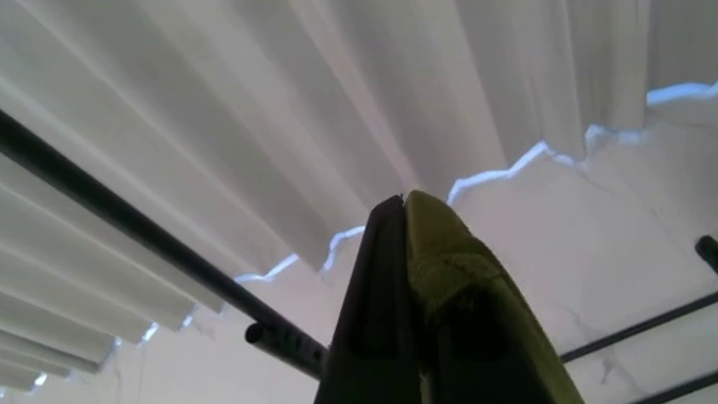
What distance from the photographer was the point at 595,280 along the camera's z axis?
3.616 feet

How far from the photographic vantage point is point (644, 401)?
92.2 centimetres

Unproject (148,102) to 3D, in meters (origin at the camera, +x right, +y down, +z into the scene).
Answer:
(-0.427, -0.202, 0.965)

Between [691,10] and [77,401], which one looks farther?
[77,401]

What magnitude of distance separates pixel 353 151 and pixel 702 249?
2.756ft

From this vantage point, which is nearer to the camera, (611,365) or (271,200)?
(611,365)

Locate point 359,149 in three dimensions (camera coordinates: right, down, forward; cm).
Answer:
(0.3, -13.4, 122.6)

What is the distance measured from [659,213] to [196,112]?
1.115 metres

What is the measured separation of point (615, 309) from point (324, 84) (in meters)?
0.835

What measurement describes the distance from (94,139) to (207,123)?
9.48 inches

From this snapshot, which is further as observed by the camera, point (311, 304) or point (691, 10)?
point (311, 304)

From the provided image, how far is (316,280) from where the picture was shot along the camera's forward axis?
4.752 ft

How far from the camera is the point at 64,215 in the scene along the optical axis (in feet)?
3.753

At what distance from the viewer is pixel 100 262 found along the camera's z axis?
1.313m

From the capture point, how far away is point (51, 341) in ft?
4.885

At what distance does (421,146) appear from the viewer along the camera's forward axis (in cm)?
122.8

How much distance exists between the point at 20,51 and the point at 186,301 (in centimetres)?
90.0

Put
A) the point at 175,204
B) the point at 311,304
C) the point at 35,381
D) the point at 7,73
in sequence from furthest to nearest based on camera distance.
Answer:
1. the point at 35,381
2. the point at 311,304
3. the point at 175,204
4. the point at 7,73

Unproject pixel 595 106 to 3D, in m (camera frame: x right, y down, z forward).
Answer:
(0.619, -0.249, 1.221)

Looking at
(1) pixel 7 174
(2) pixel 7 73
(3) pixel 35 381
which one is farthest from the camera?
(3) pixel 35 381

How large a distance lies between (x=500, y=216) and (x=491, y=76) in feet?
1.303

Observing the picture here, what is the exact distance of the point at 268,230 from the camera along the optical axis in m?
1.281

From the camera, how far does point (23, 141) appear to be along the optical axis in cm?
31.0
